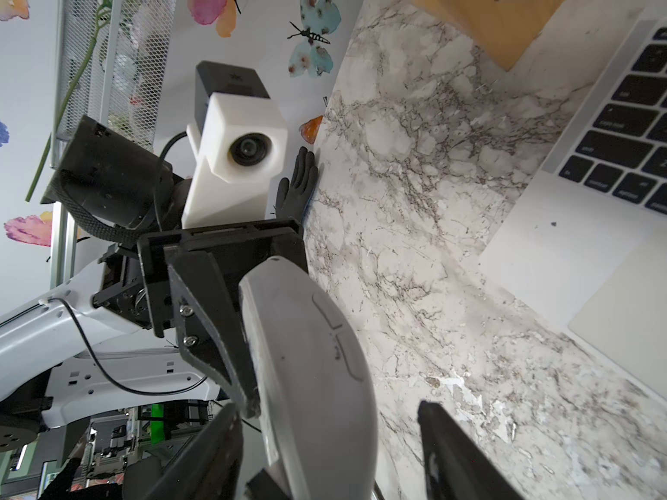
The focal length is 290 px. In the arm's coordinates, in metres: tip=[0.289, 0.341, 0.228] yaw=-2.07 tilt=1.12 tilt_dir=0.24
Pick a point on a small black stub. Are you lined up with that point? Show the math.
Small black stub: pixel (266, 493)
Spot straight below the gripper: (339, 425)
Offset right in the image ≈ -0.005 m
Offset up in the image ≈ -0.014 m
Image right, in the arm's axes = (cos(yaw), sin(yaw)) = (cos(-2.07), sin(-2.07)) = (-0.479, -0.878)
Image up, in the arm's axes = (-sin(yaw), cos(yaw)) = (0.878, -0.479)
Move = offset right × image right + offset up × image up = -0.005 × (-0.479, -0.878) + (-0.014) × (0.878, -0.479) = (-0.010, 0.011) m
Target = tip + move = (0.289, 0.341) + (-0.010, 0.011) = (0.279, 0.352) m
Length of the move = √((-0.010)² + 0.011²) = 0.015 m
Lined up (within 0.02 m)? 0.015 < 0.02, so yes
